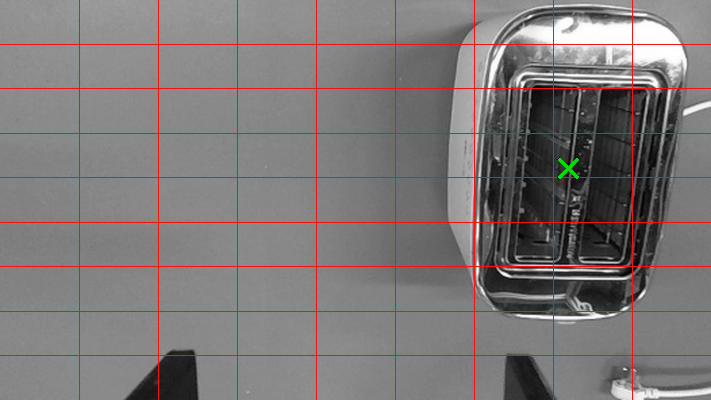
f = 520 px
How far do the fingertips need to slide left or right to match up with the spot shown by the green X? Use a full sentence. The side offset from the fingertips to the spot shown by the green X works out to 5.9 in to the right.
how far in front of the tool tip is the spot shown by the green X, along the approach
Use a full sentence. Measured along the approach axis, the fingertips are short of the spot shown by the green X by 9.5 in.
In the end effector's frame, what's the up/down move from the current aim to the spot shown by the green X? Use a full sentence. On the wrist cam picture, the spot shown by the green X is away from where the fingers aim, vertically, by 1.5 in up.
